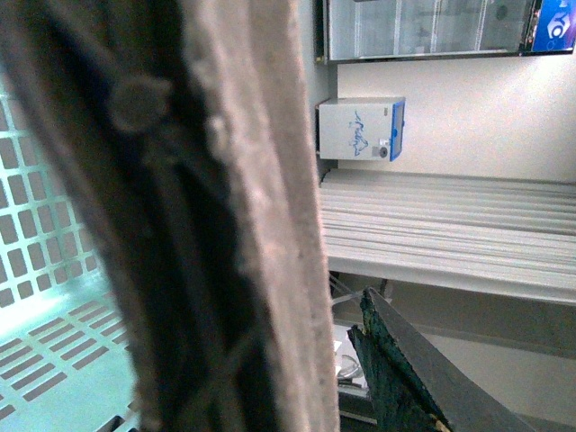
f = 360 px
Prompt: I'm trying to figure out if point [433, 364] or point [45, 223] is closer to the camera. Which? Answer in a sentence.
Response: That's point [433, 364].

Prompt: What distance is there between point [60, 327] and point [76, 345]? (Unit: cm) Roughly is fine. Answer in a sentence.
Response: I'd say 3cm.

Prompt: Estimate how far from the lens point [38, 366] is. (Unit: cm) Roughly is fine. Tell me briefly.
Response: Somewhere near 26cm.

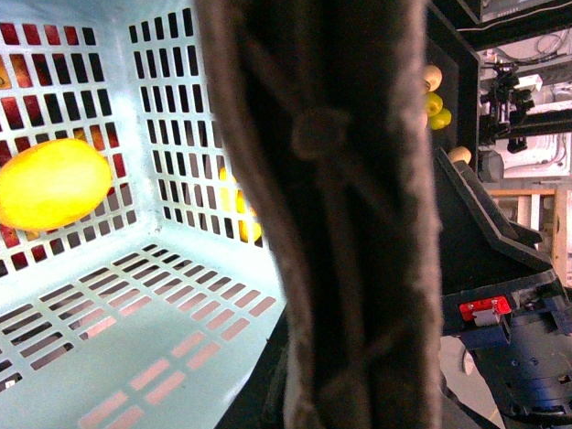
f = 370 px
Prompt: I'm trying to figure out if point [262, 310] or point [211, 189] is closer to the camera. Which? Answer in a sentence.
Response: That's point [262, 310].

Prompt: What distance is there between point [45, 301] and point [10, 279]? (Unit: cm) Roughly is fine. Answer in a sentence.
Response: I'd say 3cm.

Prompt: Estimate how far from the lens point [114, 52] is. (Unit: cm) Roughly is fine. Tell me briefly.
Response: Somewhere near 30cm.

